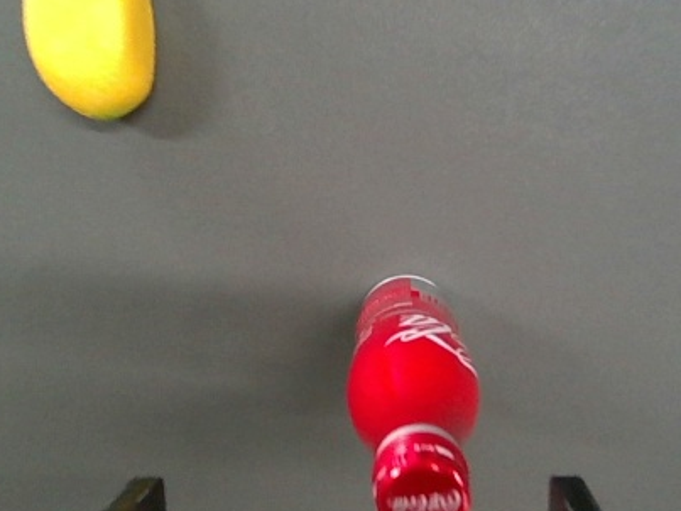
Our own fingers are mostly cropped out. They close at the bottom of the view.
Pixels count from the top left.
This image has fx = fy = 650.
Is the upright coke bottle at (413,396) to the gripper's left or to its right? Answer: right
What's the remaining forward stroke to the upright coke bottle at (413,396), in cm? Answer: 4.9 cm
